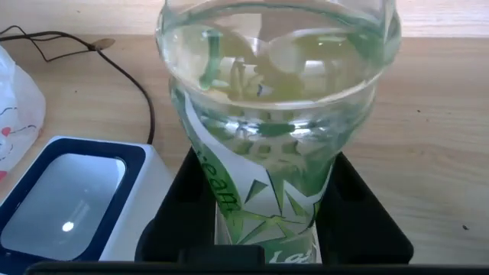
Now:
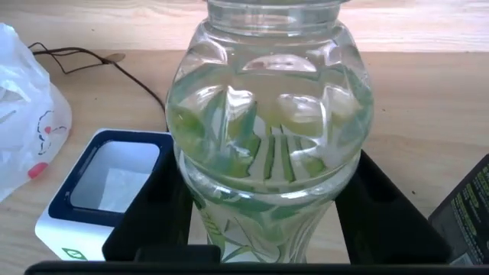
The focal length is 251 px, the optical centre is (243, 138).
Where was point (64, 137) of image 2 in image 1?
[32, 139]
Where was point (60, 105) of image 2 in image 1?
[30, 98]
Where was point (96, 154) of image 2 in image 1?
[46, 171]
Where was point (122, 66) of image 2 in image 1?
[107, 54]
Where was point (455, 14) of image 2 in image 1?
out of view
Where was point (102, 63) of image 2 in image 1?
[89, 49]
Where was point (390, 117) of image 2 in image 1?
[427, 120]
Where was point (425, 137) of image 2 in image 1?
[475, 148]
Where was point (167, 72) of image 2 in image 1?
[158, 61]
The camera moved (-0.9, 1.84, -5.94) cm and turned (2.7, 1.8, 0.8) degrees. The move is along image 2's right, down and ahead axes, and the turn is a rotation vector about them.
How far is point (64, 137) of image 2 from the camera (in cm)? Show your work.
In image 1: (32, 139)
Lens distortion: small
With the camera's turn undone = (32, 139) rotated by (-2.7, -1.8, -0.8) degrees = (18, 154)
Disparity in x = 18 - 64 = -46 px
Pixels from centre = 18 - 243 = -225 px
Depth = (focal length * move right - pixels from centre * move ahead) / disparity = (251 * (-0.9) - (-225) * (-5.94)) / (-46) = (-225.9 - 1336.5) / (-46) = -1562.4 / (-46) = 34.0 cm
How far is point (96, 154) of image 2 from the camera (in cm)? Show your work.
In image 1: (46, 171)
Lens distortion: small
With the camera's turn undone = (46, 171) rotated by (-2.7, -1.8, -0.8) degrees = (32, 187)
Disparity in x = 32 - 96 = -64 px
Pixels from centre = 32 - 243 = -211 px
Depth = (focal length * move right - pixels from centre * move ahead) / disparity = (251 * (-0.9) - (-211) * (-5.94)) / (-64) = (-225.9 - 1253.34) / (-64) = -1479.24 / (-64) = 23.1 cm
